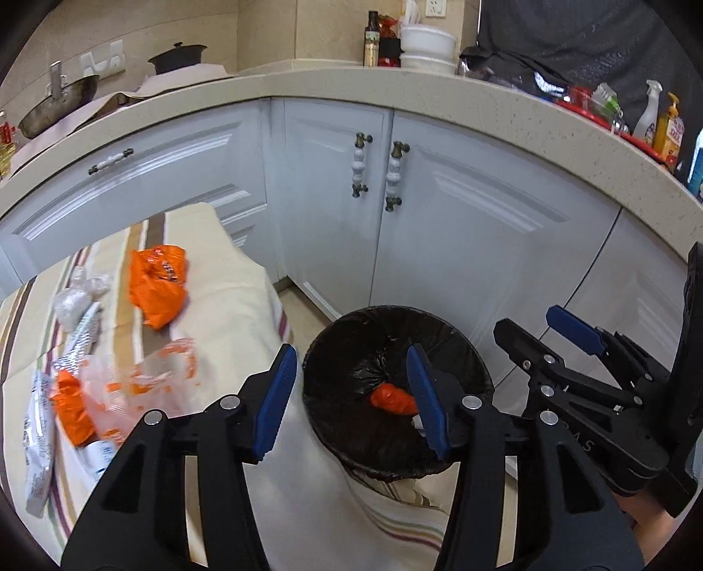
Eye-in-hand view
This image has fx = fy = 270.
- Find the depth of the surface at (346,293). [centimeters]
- 71.6 centimeters
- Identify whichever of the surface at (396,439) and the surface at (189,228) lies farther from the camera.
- the surface at (396,439)
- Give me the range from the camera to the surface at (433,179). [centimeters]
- 36.5 centimeters
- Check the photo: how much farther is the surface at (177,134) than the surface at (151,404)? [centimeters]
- 35.2 centimeters
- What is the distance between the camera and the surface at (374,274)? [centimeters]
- 58.4 centimeters
